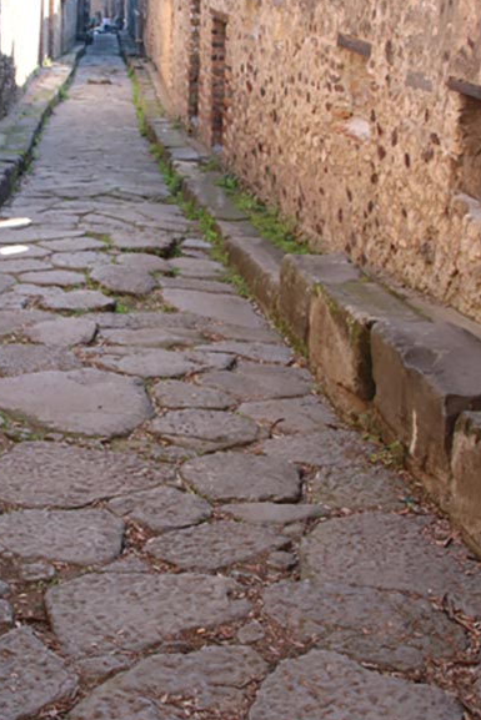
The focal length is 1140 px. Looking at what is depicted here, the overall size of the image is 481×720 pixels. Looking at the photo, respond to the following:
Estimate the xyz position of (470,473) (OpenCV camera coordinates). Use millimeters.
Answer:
(628, 309, 3196)

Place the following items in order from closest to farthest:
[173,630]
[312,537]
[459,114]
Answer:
[173,630] → [312,537] → [459,114]

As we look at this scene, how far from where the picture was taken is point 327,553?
3.20 meters

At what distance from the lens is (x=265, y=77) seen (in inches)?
303

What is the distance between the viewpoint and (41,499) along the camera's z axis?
3.41 meters

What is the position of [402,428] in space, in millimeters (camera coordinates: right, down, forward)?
(520, 218, 3724)

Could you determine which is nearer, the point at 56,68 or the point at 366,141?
the point at 366,141

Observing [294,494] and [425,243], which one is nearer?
[294,494]

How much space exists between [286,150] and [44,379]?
3.10 metres

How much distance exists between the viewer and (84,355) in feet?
15.8

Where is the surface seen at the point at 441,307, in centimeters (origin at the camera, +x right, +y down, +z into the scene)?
(75, -20, 429)

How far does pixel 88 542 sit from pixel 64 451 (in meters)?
0.68

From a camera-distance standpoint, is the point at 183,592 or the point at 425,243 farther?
the point at 425,243

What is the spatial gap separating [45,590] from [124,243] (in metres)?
4.33

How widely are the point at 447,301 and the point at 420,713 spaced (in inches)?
83.1

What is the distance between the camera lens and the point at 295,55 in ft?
22.4

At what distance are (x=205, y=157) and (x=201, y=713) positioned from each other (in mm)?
7953

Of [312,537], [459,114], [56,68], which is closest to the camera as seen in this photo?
[312,537]

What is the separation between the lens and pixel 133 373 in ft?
15.1

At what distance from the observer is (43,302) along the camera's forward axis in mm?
5613

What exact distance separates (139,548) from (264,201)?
4824 mm

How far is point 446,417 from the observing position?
132 inches

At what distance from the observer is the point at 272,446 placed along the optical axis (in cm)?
397
